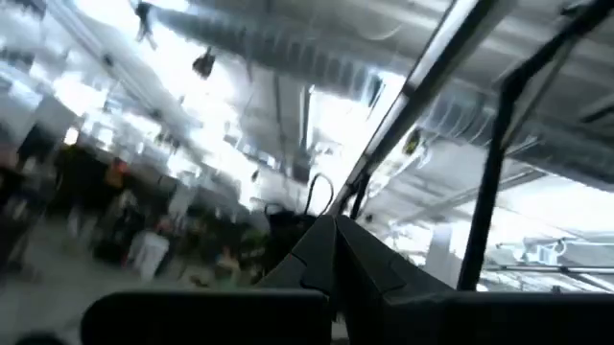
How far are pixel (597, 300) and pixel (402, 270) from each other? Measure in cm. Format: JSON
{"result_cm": 3.4}
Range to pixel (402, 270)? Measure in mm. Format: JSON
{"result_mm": 66}
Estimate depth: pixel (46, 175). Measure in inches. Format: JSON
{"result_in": 152.2}
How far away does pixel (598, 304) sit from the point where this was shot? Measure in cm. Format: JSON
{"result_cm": 3.5}
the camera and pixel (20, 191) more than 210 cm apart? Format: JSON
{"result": true}
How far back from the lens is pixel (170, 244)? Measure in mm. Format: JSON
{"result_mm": 4807}
